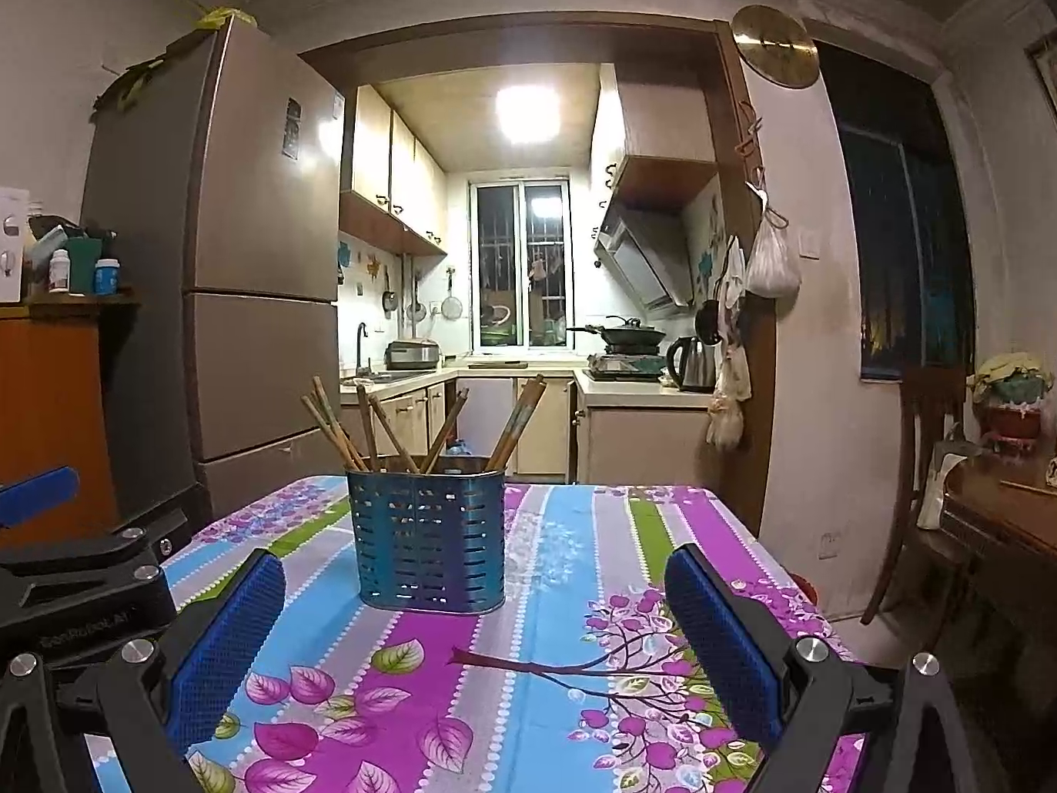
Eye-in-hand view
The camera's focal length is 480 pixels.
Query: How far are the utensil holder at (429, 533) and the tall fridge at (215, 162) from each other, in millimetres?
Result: It comes to 889 millimetres.
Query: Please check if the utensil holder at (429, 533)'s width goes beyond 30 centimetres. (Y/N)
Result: N
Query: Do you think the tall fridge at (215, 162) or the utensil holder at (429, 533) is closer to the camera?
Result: The utensil holder, I think.
